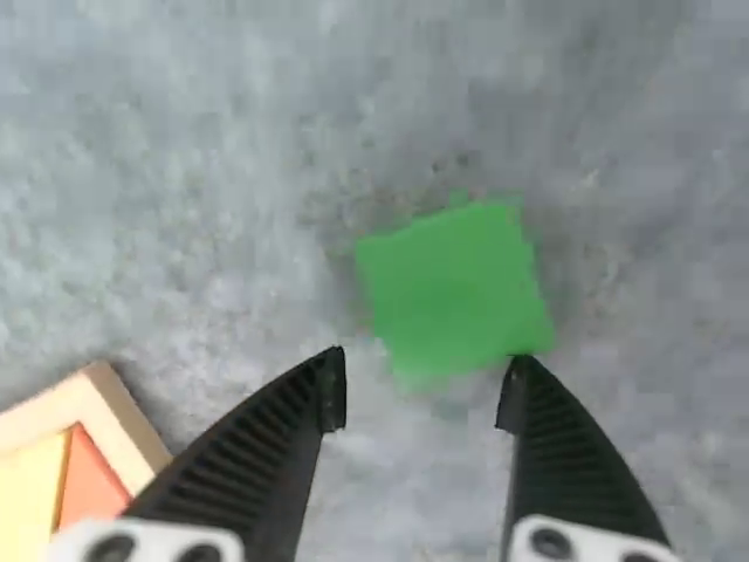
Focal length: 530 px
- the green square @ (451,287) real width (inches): 1.5
